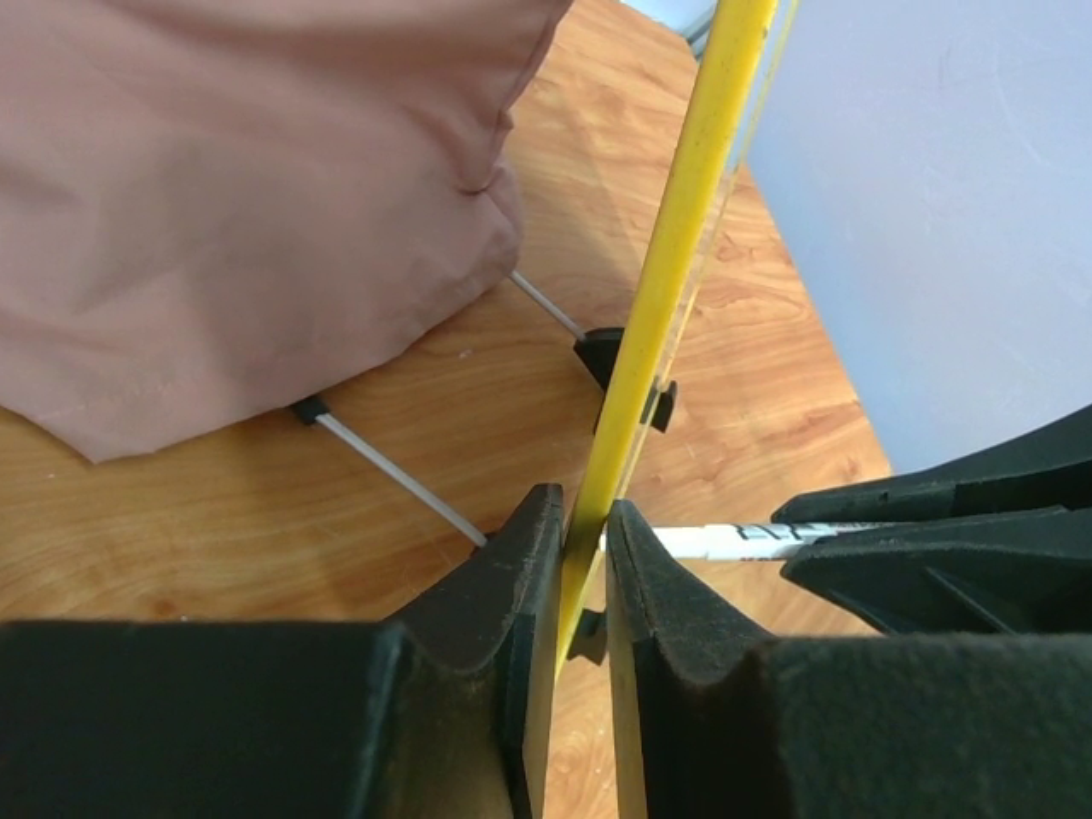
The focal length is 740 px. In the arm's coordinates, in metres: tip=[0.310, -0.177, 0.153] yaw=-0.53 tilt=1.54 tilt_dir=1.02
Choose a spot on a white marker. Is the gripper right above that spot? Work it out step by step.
White marker: pixel (720, 541)
Spot straight below the gripper: (272, 671)
Gap right in the image ≈ 0.059 m
Gap up in the image ≈ 0.020 m
Image right, in the arm's axes = (cos(yaw), sin(yaw)) = (cos(-0.53), sin(-0.53)) = (0.863, -0.506)
Image up, in the arm's axes = (-sin(yaw), cos(yaw)) = (0.506, 0.863)
Move = gap right * image right + gap up * image up = 0.059 * (0.863, -0.506) + 0.020 * (0.506, 0.863) = (0.061, -0.013) m
Target = tip + move = (0.310, -0.177) + (0.061, -0.013) = (0.371, -0.190) m
Distance to move = sqrt(0.061^2 + (-0.013)^2) = 0.062 m
Lined up (within 0.02 m)? 0.062 >= 0.02, so no
